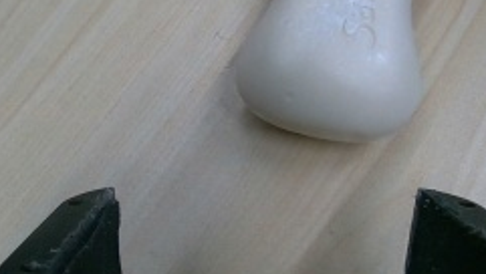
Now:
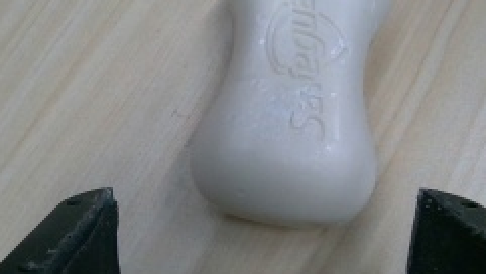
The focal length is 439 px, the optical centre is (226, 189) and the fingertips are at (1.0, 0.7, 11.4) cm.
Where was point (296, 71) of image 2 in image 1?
out of view
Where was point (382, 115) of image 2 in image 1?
[423, 46]
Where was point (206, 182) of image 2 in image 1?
[255, 85]
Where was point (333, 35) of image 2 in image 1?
out of view
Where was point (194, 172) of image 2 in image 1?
[241, 81]
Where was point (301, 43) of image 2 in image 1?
out of view
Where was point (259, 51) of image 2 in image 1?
out of view
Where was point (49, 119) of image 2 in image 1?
[91, 34]
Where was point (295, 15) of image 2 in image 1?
out of view
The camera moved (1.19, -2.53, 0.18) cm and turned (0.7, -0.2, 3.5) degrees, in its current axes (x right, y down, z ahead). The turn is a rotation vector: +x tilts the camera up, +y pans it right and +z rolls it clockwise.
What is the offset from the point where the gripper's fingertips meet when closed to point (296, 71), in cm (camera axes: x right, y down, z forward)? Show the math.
In image 1: out of view, so can't triangulate
Depth by eye ≈ 11.8 cm
Right of the camera = (x - centre x) · depth / focal length = (296 - 226) · 11.8 / 439 = 1.9 cm
Down from the camera = (y - centre y) · depth / focal length = (71 - 189) · 11.8 / 439 = -3.2 cm
Offset = (right, down, depth) - fingertips = (1.9, -3.2, 11.8) - (1.0, 0.7, 11.4) = (0.9, -3.9, 0.4) cm
Is that point where the fingertips would close? no
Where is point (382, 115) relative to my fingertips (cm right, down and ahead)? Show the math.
In image 1: (423, 46)
Lens distortion: small
Corrected for the turn = (423, 46) rotated by (-0.7, 0.2, -3.5) degrees = (415, 40)
Parallax in y = 40 - 115 = -75 px
Pixels from centre = 40 - 189 = -149 px
Depth = (focal length · move down - pixels from centre · move ahead) / parallax = (439 · (-2.53) - (-149) · 0.18) / (-75) = (-1110.67 - (-26.82)) / (-75) = -1083.85 / (-75) = 14.5 cm
Right of the camera = (x - centre x) · depth / focal length = (382 - 226) · 14.5 / 439 = 5.2 cm
Down from the camera = (y - centre y) · depth / focal length = (115 - 189) · 14.5 / 439 = -2.4 cm
Offset = (right, down, depth) - fingertips = (5.2, -2.4, 14.5) - (1.0, 0.7, 11.4) = (4.2, -3.1, 3.1) cm
Is that point where the fingertips would close? no
